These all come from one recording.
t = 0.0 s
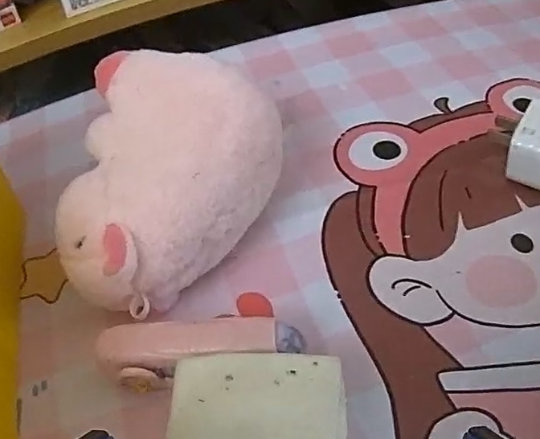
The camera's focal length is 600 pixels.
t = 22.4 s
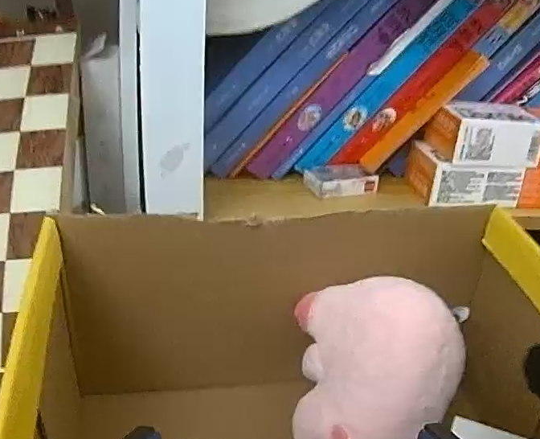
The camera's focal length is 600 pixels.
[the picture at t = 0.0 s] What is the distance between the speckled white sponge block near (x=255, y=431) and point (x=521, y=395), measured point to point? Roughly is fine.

It comes to 95 mm.

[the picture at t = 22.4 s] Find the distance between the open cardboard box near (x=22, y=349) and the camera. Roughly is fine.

192 mm from the camera.

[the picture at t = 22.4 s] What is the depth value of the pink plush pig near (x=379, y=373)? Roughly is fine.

Maybe 261 mm.

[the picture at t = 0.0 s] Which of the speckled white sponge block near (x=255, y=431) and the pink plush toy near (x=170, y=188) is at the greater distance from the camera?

The pink plush toy is further.

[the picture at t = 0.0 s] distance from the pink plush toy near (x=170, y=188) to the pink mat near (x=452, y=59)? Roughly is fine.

Estimated: 213 mm.

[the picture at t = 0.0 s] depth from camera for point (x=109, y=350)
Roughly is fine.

Roughly 201 mm from the viewpoint.

